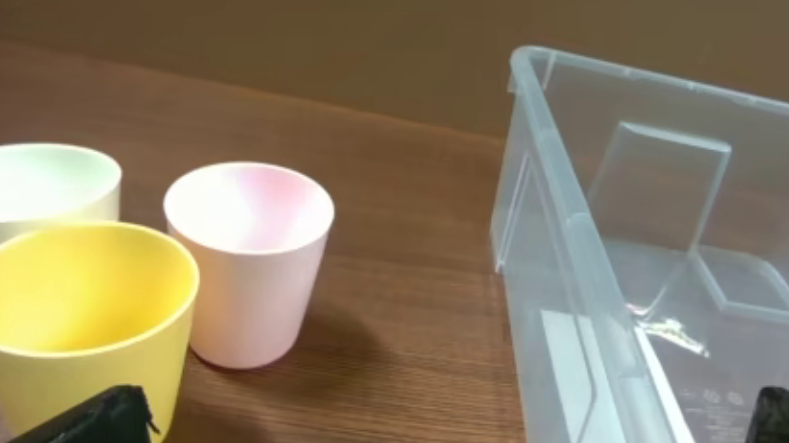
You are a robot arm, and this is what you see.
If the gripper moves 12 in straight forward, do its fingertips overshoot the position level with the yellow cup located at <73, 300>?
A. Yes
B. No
A

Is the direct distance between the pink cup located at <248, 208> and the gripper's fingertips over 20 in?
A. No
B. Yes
A

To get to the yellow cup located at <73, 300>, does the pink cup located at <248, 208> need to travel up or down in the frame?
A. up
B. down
B

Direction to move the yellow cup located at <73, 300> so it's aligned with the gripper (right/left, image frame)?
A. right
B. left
A

